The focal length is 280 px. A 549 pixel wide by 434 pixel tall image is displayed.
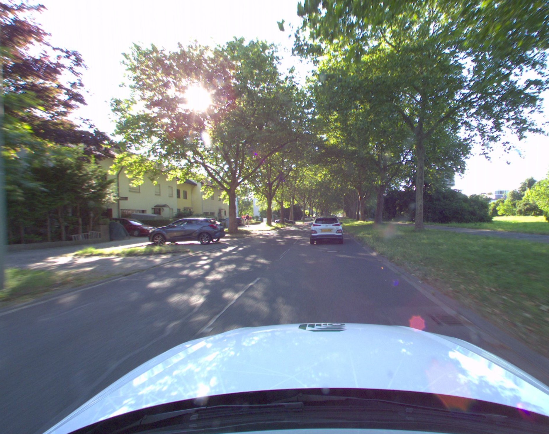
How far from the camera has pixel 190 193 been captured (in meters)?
46.5

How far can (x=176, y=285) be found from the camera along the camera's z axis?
22.8 feet

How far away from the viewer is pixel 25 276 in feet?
24.4

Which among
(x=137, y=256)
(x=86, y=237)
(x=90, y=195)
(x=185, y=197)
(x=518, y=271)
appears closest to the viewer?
(x=518, y=271)

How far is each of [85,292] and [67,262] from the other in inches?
228

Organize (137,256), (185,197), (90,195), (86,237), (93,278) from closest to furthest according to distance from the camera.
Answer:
1. (93,278)
2. (137,256)
3. (90,195)
4. (86,237)
5. (185,197)

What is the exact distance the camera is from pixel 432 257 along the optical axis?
7.73 metres

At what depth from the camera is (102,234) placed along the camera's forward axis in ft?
67.7

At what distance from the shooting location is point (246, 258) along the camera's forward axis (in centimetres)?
1090

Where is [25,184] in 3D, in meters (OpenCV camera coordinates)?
(-5.50, -0.73, 7.37)

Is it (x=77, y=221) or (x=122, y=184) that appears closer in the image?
(x=77, y=221)

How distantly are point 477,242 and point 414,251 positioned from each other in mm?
2736

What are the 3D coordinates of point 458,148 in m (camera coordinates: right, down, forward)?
(18.25, -6.68, 25.56)

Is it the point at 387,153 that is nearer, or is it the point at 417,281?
the point at 417,281

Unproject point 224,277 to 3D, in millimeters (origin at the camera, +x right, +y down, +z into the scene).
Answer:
(-1199, 1517, 7468)

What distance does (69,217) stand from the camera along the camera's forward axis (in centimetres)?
2066

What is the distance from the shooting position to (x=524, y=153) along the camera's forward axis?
50.7 feet

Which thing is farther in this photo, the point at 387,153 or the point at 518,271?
the point at 387,153

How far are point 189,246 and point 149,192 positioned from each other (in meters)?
20.5

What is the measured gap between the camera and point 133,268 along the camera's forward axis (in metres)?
9.76

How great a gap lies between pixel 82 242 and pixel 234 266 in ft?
46.0

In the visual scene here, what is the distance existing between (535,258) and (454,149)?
2406cm

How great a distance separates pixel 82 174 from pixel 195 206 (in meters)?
28.1
